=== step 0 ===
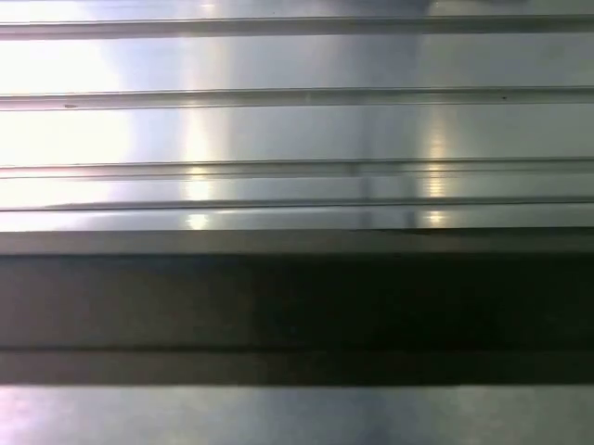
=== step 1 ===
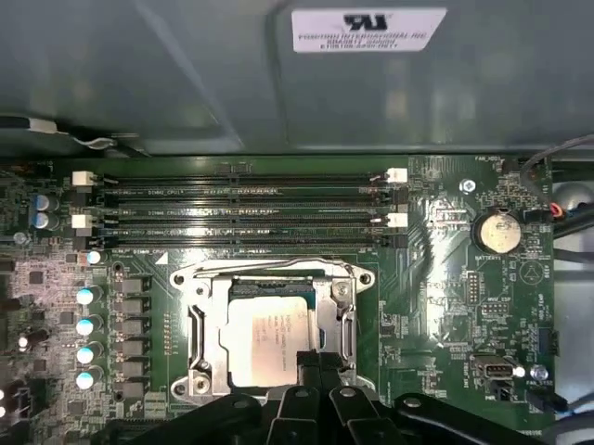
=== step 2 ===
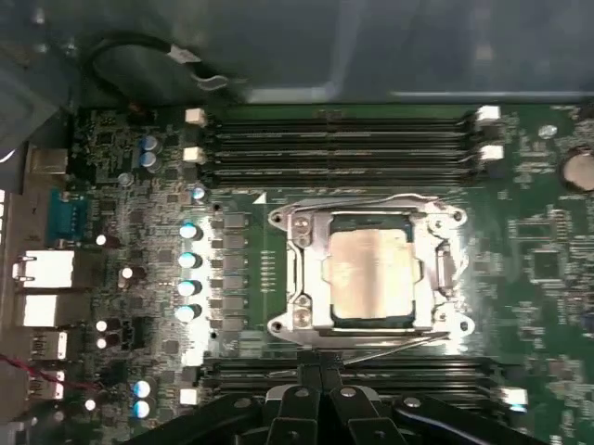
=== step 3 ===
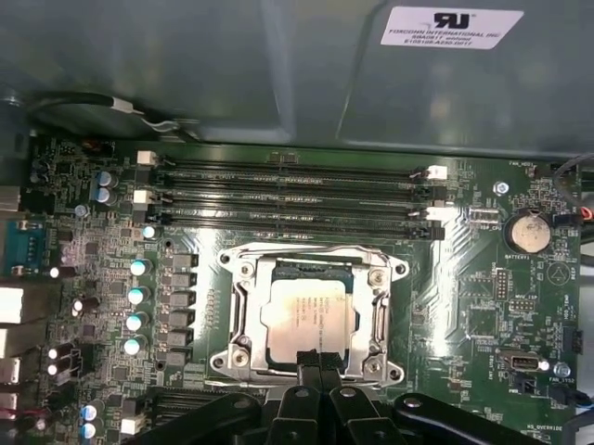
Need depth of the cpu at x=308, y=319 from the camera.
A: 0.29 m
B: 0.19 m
B
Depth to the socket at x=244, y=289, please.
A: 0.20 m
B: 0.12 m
A
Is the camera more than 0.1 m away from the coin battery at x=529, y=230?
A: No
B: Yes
B
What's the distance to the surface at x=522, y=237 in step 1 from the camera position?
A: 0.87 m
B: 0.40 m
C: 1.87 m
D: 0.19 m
D
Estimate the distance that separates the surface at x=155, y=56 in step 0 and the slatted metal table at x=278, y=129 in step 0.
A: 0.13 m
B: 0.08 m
B
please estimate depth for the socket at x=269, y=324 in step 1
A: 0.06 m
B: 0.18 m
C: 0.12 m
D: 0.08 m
B
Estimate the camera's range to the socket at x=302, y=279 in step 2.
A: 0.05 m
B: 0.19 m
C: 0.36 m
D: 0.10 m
B
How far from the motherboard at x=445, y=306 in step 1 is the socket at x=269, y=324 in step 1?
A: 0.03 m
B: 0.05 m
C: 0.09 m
C
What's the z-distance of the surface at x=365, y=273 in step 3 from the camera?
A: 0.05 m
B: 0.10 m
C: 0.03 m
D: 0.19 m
D
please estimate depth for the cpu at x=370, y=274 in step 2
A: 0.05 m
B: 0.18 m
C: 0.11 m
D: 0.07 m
B
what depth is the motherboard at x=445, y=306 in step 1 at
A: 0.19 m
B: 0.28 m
A
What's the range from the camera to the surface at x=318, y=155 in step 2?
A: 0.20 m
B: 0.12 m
A
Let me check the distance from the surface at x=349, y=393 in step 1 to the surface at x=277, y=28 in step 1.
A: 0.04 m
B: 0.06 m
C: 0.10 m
C
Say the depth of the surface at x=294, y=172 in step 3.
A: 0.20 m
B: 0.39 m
A
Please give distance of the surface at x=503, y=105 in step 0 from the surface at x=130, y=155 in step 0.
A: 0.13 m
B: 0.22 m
B
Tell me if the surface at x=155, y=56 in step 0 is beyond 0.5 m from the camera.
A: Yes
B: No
B
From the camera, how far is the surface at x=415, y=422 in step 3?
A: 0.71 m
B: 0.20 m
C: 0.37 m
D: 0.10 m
D
